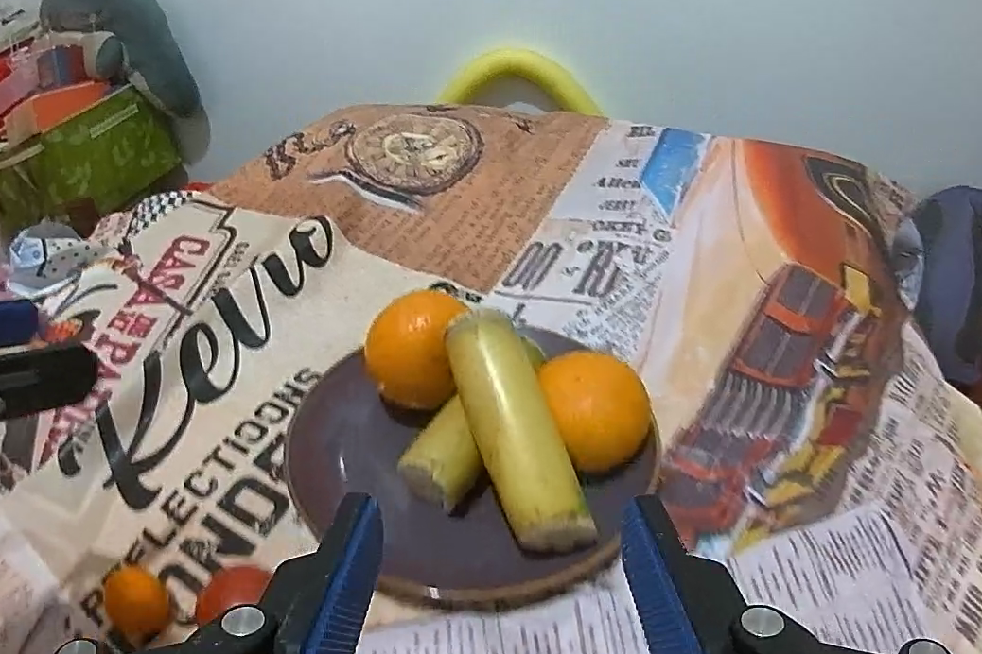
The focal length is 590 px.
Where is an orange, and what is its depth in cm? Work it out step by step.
Pixel: (407, 362)
Opposite edges: (403, 406), (421, 290)
Span in the image = √((421 − 403)² + (406 − 290)²) = 117 px
Real span ≈ 6.2 cm
Depth = focal length × real span ÷ span in the image = 590 × 6.2 ÷ 117 = 31.3 cm
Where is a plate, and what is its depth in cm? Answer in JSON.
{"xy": [464, 559], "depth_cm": 25.7}
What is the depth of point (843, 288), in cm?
38.1
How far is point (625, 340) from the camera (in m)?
0.370
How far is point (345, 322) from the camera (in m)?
0.402
